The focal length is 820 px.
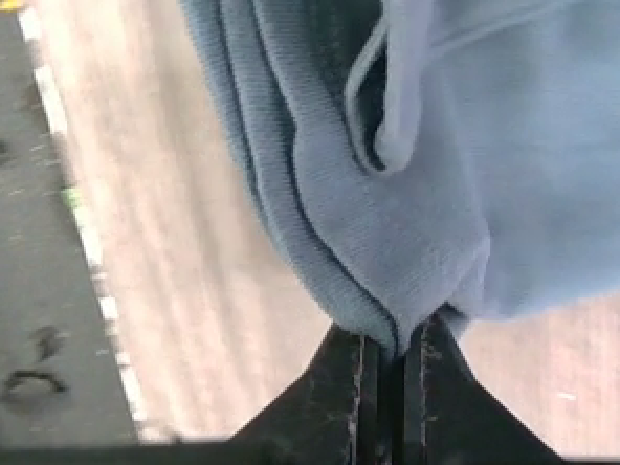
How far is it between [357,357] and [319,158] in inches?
1.24

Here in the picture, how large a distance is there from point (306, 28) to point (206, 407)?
106mm

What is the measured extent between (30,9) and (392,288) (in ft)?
0.294

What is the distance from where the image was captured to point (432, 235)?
0.142m

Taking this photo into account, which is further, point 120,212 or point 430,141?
point 120,212

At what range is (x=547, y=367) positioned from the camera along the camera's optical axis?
0.684 ft

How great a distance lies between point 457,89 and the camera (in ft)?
0.554

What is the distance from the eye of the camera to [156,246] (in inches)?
7.20

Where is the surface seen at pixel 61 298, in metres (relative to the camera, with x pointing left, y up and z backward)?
(0.058, -0.016, -0.203)

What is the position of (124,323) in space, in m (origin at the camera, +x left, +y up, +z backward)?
(0.041, -0.020, -0.189)

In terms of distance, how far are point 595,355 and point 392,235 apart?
0.335ft

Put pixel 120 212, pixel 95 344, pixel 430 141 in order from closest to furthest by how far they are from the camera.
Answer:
pixel 430 141, pixel 120 212, pixel 95 344

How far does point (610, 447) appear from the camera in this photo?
0.221 metres

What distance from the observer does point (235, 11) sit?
124mm

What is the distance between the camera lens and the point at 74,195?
6.97 inches

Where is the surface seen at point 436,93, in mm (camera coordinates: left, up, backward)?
(-26, 28, -164)

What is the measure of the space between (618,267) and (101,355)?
12.8cm

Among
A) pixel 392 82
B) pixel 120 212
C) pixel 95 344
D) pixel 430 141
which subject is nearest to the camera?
pixel 392 82

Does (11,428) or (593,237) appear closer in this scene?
(593,237)

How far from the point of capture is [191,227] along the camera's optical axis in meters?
0.183

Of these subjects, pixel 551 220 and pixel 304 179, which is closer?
pixel 304 179

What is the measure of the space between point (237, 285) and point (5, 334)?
0.059 m

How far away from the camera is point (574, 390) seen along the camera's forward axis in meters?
0.213
